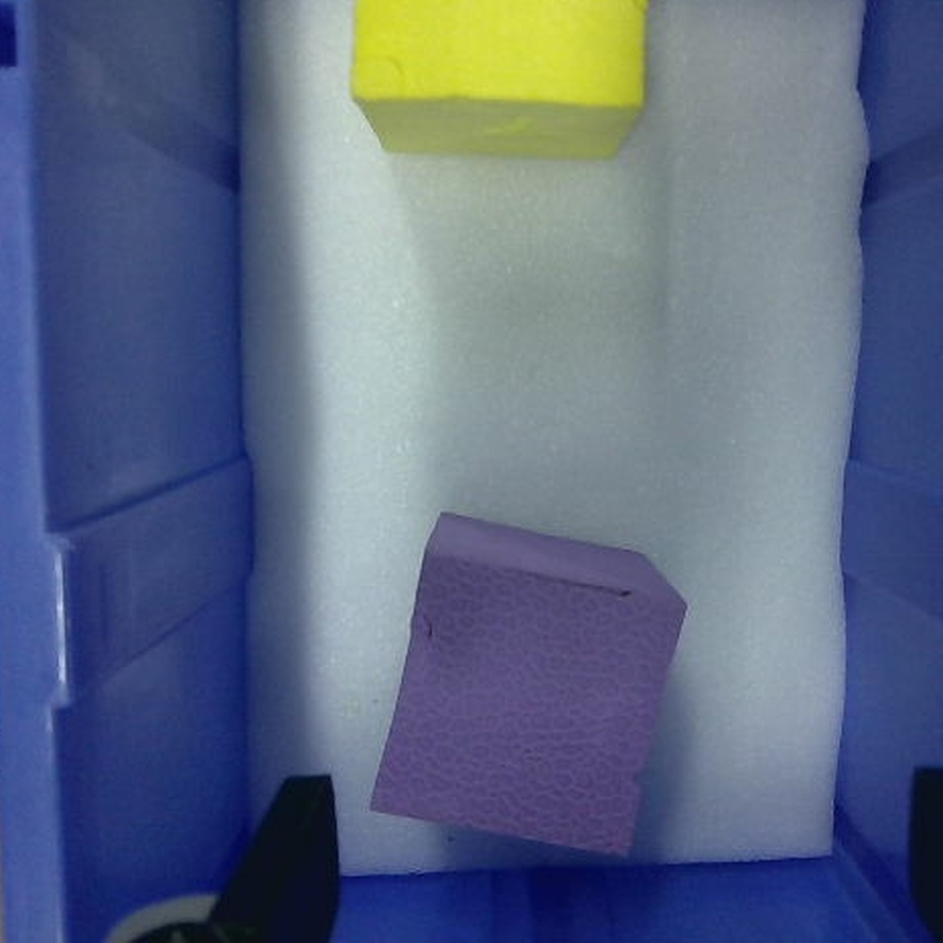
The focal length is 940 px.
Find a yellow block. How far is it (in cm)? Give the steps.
Pixel: (493, 49)
Endpoints: (351, 64), (645, 64)
Apparent size = 645 - 351 = 294 px
Physical size ≈ 6.2 cm
Distance from the camera = focal length · physical size / apparent size = 940 · 6.2 / 294 = 19.8 cm
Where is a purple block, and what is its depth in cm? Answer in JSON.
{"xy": [534, 686], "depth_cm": 21.3}
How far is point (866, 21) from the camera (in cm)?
25.5
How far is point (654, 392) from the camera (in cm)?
26.4
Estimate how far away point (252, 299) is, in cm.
25.6
